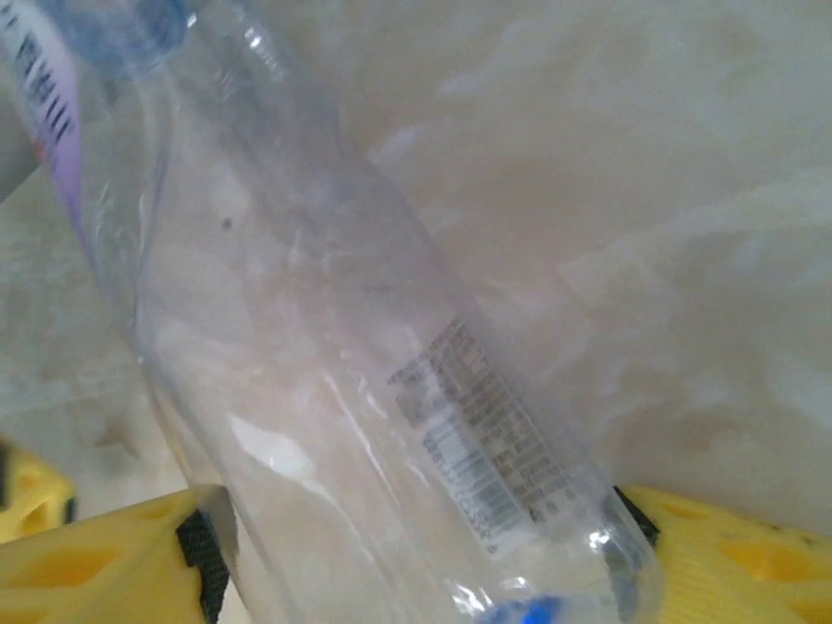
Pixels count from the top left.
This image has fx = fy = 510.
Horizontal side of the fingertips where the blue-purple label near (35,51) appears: left
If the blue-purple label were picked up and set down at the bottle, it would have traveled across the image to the right.
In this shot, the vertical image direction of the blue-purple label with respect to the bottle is up.
